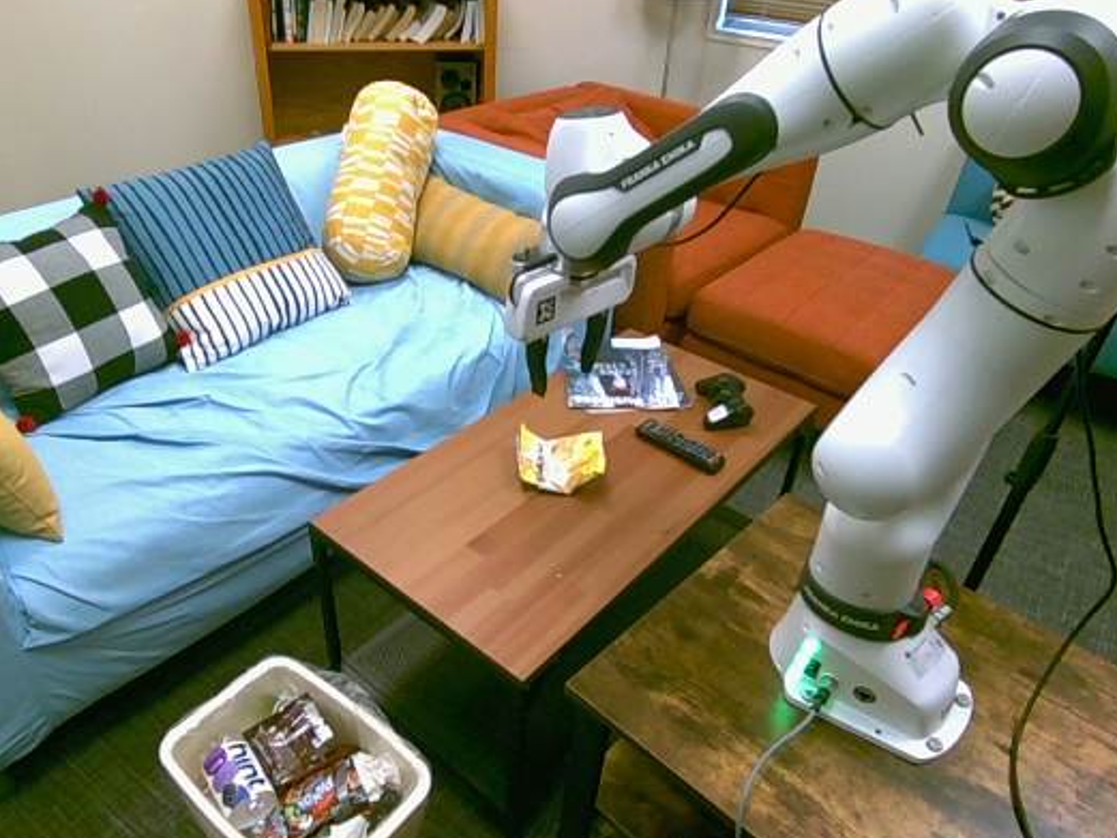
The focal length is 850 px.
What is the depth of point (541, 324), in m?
1.019
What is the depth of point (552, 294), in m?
1.012
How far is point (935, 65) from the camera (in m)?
0.648
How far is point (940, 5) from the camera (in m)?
0.621
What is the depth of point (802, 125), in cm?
71.7
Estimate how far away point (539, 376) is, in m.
1.084
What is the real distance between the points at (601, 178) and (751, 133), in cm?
15.1
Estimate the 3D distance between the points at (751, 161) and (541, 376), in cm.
41.1
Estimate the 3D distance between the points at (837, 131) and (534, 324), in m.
0.397
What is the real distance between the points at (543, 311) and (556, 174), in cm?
15.9
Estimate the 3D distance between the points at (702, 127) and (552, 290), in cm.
30.1
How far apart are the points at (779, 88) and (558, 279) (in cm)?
34.9
